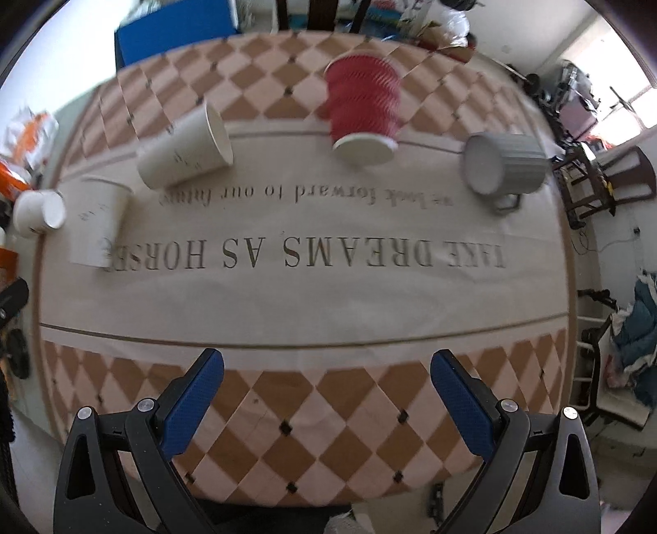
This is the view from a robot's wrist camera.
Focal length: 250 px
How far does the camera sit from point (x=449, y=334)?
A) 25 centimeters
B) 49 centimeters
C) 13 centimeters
A
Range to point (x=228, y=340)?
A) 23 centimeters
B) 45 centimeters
A
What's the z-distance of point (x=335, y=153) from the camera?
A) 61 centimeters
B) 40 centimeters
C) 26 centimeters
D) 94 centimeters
C
